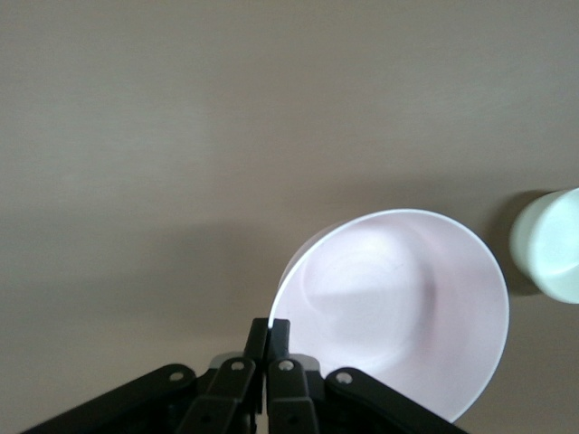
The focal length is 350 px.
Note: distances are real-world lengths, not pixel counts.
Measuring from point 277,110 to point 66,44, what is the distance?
0.668 feet

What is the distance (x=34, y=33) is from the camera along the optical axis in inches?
12.59

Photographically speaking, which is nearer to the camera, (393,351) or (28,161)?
(393,351)

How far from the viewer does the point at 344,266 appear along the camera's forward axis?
19.3cm

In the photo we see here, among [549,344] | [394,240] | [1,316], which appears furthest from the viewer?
[549,344]

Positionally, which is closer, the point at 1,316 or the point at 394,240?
the point at 394,240

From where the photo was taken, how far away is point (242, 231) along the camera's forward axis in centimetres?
35.8

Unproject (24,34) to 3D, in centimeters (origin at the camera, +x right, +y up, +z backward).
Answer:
(-24.5, 17.1, -31.9)

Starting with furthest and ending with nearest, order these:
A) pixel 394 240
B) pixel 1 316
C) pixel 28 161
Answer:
pixel 1 316 > pixel 28 161 > pixel 394 240

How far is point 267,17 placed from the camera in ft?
1.077

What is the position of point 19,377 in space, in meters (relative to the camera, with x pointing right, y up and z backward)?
(-0.289, -0.166, -0.369)

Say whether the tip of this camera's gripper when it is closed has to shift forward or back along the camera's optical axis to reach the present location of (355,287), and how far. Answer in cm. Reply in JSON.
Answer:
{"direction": "forward", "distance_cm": 3.2}

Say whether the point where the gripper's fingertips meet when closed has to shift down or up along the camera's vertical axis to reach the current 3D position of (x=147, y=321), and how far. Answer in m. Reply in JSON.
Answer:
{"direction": "down", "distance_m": 0.044}

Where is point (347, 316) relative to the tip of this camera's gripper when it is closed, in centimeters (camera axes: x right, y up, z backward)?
(4.2, 0.8, -3.5)

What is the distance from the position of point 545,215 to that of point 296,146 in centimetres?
25.1

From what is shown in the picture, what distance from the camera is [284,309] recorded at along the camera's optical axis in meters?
0.185

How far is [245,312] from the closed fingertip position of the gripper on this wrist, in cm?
21.3

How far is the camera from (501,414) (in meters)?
0.402

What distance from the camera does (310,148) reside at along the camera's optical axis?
34.9 centimetres

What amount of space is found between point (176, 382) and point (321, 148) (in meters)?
0.279

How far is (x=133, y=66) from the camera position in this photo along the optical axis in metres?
0.329

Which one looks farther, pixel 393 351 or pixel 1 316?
pixel 1 316

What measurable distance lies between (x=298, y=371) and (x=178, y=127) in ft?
0.943

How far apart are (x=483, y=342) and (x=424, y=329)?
0.032 meters

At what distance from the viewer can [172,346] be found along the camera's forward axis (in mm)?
372

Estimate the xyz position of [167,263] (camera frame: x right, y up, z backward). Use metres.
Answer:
(-0.128, -0.044, -0.359)

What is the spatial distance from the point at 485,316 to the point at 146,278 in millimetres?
309
